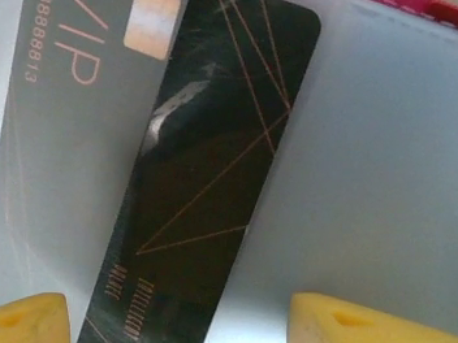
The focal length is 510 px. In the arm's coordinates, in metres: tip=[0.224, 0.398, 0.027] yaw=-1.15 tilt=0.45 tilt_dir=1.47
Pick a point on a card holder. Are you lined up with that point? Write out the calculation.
Card holder: at (426, 198)
Spot straight below the gripper: (196, 293)
Gap right in the picture ~ 0.039 m
Gap up in the picture ~ 0.024 m
Picture right, in the arm's axes = (cos(yaw), sin(yaw)) = (cos(-1.15), sin(-1.15)) = (0.408, -0.913)
Picture up, in the arm's axes = (-sin(yaw), cos(yaw)) = (0.913, 0.408)
Move = gap right * picture right + gap up * picture up = 0.039 * (0.408, -0.913) + 0.024 * (0.913, 0.408) = (0.038, -0.026) m
New position = tip + move = (0.224, 0.398) + (0.038, -0.026) = (0.262, 0.372) m
Distance to move = sqrt(0.038**2 + (-0.026)**2) = 0.046 m
Lined up (within 0.02 m)? 0.046 >= 0.02, so no
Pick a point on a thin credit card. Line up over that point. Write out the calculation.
Thin credit card: at (151, 100)
Spot straight below the gripper: (196, 293)
Gap right in the picture ~ -0.009 m
Gap up in the picture ~ 0.038 m
Picture right, in the arm's axes = (cos(yaw), sin(yaw)) = (cos(-1.15), sin(-1.15)) = (0.408, -0.913)
Picture up, in the arm's axes = (-sin(yaw), cos(yaw)) = (0.913, 0.408)
Move = gap right * picture right + gap up * picture up = -0.009 * (0.408, -0.913) + 0.038 * (0.913, 0.408) = (0.031, 0.024) m
New position = tip + move = (0.224, 0.398) + (0.031, 0.024) = (0.255, 0.422) m
Distance to move = sqrt(0.031**2 + 0.024**2) = 0.039 m
Already lined up (within 0.02 m)? 0.039 >= 0.02, so no
